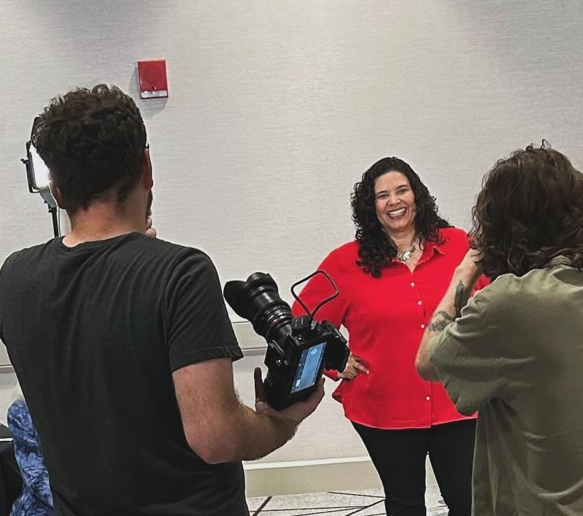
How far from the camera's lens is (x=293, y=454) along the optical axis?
5.26 metres

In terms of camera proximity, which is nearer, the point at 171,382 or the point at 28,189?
the point at 171,382

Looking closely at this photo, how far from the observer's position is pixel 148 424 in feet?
5.73

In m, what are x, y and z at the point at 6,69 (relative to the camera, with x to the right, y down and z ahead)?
(-1.25, -0.82, 5.05)

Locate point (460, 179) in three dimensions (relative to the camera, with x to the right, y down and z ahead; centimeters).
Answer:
(76, -35, 514)

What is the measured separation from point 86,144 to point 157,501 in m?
0.56

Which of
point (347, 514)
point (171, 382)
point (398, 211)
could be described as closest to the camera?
point (171, 382)

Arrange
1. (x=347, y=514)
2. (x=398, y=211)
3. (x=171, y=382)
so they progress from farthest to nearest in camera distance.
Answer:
(x=347, y=514), (x=398, y=211), (x=171, y=382)

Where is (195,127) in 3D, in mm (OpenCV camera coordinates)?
(-425, -575, 5101)

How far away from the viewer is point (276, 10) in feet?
16.6

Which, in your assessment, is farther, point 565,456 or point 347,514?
point 347,514

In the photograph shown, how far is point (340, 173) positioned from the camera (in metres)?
5.13

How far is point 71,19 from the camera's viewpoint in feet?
16.6

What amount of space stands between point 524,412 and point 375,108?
3324 mm

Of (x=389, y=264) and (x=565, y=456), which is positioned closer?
(x=565, y=456)

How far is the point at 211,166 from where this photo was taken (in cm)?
512

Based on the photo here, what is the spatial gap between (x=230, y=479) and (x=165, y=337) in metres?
0.28

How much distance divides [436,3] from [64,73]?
1661 mm

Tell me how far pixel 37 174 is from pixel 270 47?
1358mm

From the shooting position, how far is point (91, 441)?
5.88 ft

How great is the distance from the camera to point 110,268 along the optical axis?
1.74 m

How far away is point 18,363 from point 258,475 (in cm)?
342

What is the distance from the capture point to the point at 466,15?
5.07 m
